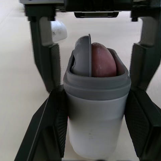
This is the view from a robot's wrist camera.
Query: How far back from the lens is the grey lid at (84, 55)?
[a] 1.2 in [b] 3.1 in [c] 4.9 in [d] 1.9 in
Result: b
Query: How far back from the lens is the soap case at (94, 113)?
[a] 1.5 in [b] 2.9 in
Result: b
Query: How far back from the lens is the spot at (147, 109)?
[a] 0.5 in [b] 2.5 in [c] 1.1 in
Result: b
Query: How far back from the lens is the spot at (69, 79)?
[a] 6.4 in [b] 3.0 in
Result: b
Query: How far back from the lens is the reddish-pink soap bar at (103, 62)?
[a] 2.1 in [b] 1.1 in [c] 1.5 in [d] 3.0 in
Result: d
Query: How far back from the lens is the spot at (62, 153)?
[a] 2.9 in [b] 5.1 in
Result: a
